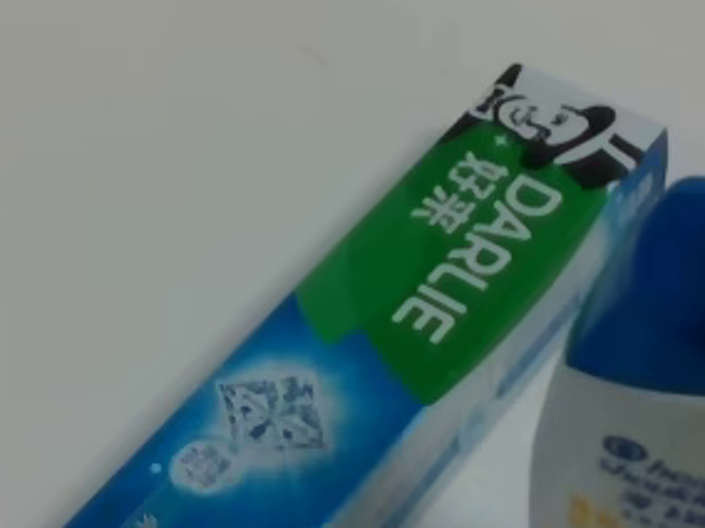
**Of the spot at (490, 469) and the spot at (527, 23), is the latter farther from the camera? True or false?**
True

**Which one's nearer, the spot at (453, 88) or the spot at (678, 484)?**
The spot at (678, 484)

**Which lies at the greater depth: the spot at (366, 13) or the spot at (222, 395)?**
The spot at (366, 13)

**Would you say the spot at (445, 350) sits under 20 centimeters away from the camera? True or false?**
False

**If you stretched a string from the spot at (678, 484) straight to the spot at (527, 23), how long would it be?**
28.9 centimeters

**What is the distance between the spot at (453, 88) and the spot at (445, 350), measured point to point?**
15.1 centimeters

